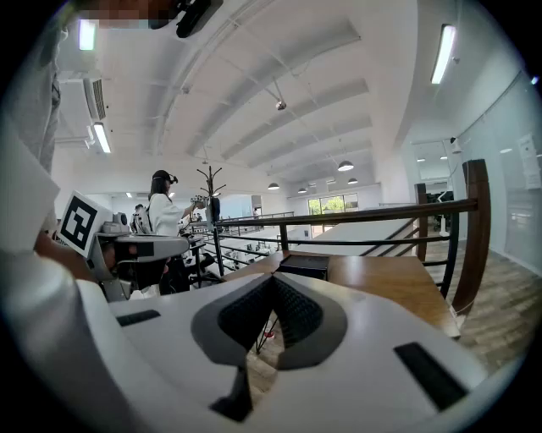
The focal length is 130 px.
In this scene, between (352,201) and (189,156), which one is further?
(352,201)

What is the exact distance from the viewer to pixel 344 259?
2.454 ft

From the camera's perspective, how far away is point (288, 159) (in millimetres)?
5811

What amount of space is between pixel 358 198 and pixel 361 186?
0.598m

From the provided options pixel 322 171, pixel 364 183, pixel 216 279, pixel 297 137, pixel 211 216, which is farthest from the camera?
pixel 322 171

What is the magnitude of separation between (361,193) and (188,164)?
26.135ft

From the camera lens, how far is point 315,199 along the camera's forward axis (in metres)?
6.526

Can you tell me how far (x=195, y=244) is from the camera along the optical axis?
2013mm

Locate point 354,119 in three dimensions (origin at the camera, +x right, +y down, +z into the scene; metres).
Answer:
(2.669, -3.016, 3.208)

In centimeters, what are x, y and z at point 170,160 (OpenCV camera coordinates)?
(-400.5, -202.4, 402.4)

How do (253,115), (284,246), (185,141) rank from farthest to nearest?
(185,141) > (253,115) > (284,246)

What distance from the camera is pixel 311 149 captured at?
5.006m

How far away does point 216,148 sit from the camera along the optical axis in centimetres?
447.4

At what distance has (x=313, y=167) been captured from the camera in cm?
648.0

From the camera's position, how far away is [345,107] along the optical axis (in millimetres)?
2759

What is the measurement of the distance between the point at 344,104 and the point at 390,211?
376.6 cm

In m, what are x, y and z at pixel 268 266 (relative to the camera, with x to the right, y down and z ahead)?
(-0.032, 0.374, 0.822)

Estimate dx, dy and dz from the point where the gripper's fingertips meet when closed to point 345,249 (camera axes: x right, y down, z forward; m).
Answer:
(1.339, 0.653, 2.010)

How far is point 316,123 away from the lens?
11.710 feet

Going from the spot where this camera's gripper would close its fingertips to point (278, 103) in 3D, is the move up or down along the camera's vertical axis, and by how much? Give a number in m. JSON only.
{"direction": "up", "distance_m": 2.001}

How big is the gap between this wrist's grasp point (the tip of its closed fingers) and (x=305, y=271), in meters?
0.556

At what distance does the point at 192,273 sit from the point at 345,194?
6.641 meters

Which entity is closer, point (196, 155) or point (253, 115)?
point (253, 115)

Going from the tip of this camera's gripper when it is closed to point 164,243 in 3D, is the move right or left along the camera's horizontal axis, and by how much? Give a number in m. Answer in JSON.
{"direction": "left", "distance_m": 0.143}

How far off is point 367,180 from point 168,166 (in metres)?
8.782

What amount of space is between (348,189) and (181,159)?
25.142 ft

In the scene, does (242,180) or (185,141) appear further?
(242,180)
